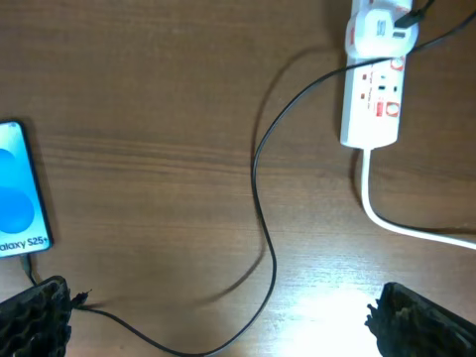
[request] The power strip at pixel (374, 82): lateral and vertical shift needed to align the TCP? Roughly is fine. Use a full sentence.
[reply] In the plane perpendicular to the gripper's axis, the tool must move to align with the power strip at pixel (374, 82) by 7 inches to the right and 1 inch up.
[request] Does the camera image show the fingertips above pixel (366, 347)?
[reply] Yes.
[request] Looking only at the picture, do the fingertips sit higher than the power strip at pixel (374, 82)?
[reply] No.
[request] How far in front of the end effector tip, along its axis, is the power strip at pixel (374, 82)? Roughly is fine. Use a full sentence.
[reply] Looking down the gripper's axis, the fingertips are behind the power strip at pixel (374, 82) by 13 inches.
